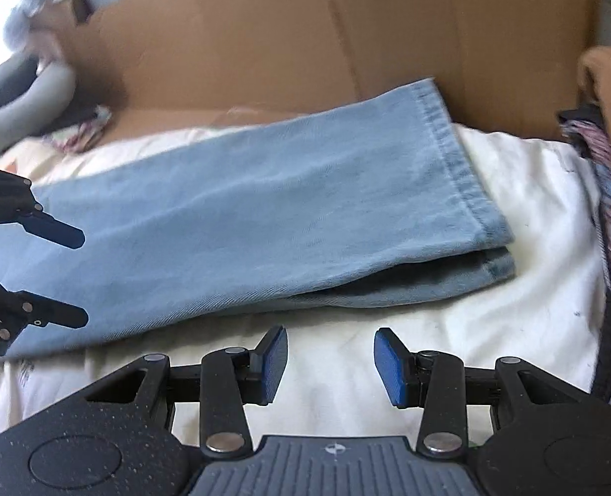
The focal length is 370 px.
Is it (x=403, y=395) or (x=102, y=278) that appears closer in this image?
(x=403, y=395)

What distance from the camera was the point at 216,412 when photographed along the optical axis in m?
0.066

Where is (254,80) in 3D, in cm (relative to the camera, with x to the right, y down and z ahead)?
(-6.6, -20.5, 42.0)

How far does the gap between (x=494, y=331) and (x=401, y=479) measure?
15.7cm

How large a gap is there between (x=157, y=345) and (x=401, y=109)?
10.83 inches

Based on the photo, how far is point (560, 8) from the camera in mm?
176

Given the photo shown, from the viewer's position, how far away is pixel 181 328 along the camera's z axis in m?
0.242

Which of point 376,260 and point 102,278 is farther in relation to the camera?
point 102,278

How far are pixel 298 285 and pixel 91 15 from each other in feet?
2.092

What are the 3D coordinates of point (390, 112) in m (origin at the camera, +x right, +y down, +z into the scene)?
(0.074, -0.123, 0.309)

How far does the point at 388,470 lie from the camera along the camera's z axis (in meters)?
0.049

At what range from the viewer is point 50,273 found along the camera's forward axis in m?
0.318

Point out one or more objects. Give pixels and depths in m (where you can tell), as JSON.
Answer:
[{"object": "grey neck pillow", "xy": [8, 94]}, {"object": "jeans", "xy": [291, 219], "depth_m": 0.275}]

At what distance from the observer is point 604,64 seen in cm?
13.4

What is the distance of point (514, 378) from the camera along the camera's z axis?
0.236 feet

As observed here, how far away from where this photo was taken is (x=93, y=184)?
38.0cm

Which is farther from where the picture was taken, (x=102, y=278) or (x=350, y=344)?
(x=102, y=278)

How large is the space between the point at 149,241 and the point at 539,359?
0.293 m
